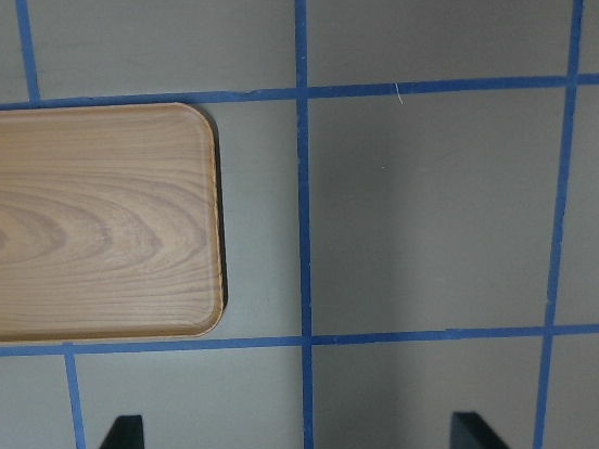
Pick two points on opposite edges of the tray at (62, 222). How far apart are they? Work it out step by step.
True size ≈ 22.3 cm
Edge pixels: (57, 109), (66, 338)
Size in the image = √((66 - 57)² + (338 - 109)²) = 229 px
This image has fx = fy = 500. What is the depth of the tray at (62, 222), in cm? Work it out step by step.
Depth = focal length × true size / size in the image = 500 × 22.3 / 229 = 48.7 cm
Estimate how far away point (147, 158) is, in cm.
46.4
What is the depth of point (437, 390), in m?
0.52
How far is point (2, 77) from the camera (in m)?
0.45
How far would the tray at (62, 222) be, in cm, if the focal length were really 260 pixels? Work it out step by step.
Depth = focal length × true size / size in the image = 260 × 22.3 / 229 = 25.3 cm
